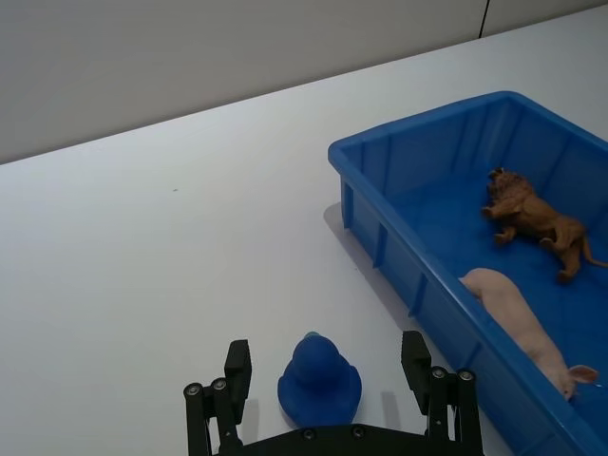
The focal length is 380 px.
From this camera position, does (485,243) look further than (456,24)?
No

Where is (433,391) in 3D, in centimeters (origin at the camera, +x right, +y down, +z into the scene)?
(5.2, 6.8, 15.0)

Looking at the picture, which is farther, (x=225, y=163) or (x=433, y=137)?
(x=225, y=163)

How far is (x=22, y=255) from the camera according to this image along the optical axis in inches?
11.68

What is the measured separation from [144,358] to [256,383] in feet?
0.245

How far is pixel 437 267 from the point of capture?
7.34 inches

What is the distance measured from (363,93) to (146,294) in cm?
34.3

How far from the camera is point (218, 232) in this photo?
1.012ft

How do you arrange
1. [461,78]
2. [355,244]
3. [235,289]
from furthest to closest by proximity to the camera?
[461,78] > [355,244] > [235,289]

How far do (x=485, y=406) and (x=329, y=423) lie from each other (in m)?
0.086

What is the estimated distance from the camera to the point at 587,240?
0.266 metres

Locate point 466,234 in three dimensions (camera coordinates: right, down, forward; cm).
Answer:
(12.6, 0.9, 29.2)

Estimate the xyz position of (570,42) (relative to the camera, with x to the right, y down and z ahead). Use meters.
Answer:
(0.389, -0.265, 0.545)

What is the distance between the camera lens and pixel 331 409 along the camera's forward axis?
18.7cm

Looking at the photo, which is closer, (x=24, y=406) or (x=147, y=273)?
(x=24, y=406)

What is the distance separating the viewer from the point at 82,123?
1.354ft

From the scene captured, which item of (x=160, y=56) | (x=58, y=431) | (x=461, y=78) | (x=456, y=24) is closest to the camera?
(x=58, y=431)

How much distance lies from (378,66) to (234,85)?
20.1 centimetres

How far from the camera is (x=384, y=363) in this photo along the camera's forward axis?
22.9 centimetres

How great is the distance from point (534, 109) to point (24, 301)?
409mm

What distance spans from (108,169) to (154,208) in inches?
3.40

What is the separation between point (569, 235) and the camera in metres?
0.257

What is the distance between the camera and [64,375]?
0.755ft
